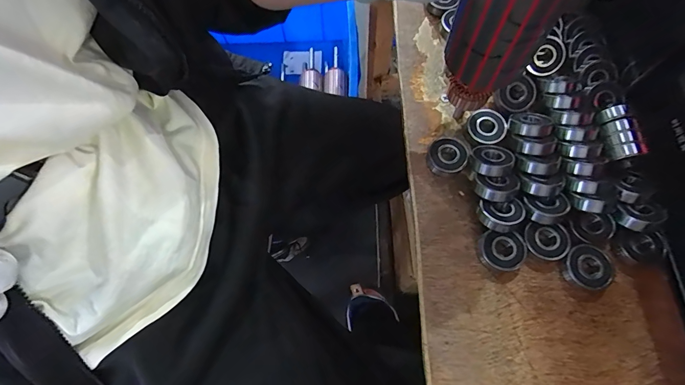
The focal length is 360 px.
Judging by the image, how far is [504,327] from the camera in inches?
9.53

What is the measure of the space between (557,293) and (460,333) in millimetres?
74

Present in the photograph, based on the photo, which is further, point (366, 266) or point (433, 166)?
point (366, 266)

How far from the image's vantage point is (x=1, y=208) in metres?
0.244

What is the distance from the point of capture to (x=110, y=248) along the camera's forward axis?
0.265m

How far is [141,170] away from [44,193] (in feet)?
0.208

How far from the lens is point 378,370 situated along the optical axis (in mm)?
373

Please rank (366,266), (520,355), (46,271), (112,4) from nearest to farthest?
1. (112,4)
2. (520,355)
3. (46,271)
4. (366,266)

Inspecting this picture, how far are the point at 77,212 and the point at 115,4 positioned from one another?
149mm

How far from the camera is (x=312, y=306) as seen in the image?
40.5 centimetres

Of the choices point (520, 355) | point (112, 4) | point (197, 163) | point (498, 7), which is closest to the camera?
point (498, 7)

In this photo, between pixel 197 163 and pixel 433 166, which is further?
pixel 197 163

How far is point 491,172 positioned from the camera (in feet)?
0.874

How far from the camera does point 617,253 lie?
0.252 metres

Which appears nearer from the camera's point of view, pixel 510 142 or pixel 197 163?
pixel 510 142

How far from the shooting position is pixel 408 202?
0.935ft

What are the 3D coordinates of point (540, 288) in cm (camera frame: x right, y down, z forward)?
(13.7, 6.7, 25.0)

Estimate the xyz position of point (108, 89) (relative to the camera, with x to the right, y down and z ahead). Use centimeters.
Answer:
(-15.8, -7.0, 24.2)

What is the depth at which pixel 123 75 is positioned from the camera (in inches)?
10.48

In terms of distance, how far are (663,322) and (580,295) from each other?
0.168ft

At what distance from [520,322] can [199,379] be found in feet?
0.857

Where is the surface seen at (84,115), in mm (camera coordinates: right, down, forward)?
(-169, -50, 235)

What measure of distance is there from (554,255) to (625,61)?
166 millimetres
